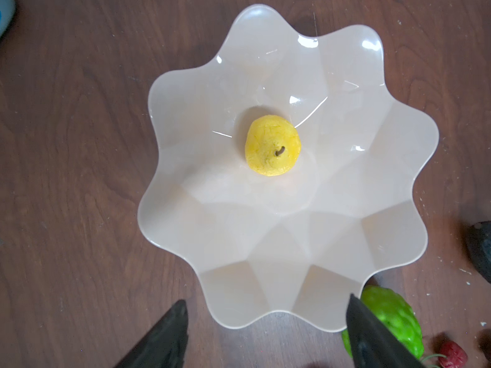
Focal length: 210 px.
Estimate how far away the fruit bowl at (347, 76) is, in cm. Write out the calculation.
Actual span ~ 23.1 cm
Edges: (158, 158), (414, 181)
Span in pixels = sqrt((414 - 158)**2 + (181 - 158)**2) = 257 px
Distance = focal length * actual span / span in pixels = 210 * 23.1 / 257 = 18.9 cm
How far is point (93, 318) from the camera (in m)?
0.219
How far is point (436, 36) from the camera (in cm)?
25.1
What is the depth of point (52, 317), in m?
0.214
